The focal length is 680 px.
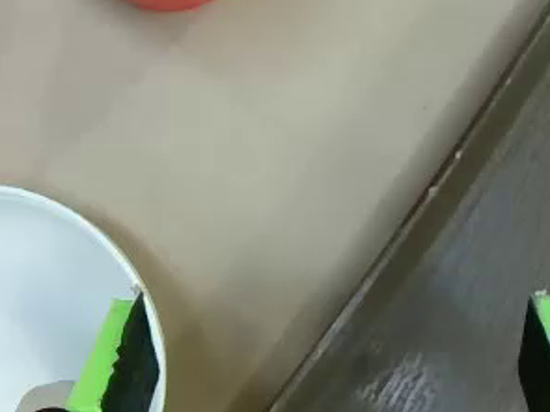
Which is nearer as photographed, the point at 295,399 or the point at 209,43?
the point at 295,399

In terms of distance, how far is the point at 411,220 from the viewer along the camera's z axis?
0.742 feet

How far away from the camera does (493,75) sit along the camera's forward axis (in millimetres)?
256

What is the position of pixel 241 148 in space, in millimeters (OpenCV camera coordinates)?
(-13, -21, 251)

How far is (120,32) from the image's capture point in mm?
251

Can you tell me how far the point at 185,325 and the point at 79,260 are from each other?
0.046 m

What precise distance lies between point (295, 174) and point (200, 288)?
0.055 m

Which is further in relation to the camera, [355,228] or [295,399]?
[355,228]

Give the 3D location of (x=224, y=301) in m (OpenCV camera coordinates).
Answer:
(-0.019, 0.035, 0.248)

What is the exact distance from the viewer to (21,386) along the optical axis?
241 millimetres

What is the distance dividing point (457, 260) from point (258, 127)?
0.091 metres

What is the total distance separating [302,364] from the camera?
223 millimetres

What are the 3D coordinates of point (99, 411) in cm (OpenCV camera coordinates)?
(-3.1, 3.7, 11.4)

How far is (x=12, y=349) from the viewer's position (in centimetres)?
24.3

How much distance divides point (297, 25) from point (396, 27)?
0.039 m

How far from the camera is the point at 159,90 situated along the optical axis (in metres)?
0.250

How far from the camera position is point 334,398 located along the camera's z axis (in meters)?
0.245

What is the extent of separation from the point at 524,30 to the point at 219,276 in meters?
0.157

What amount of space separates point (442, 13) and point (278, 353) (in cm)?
14.7

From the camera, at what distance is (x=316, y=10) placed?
10.01 inches
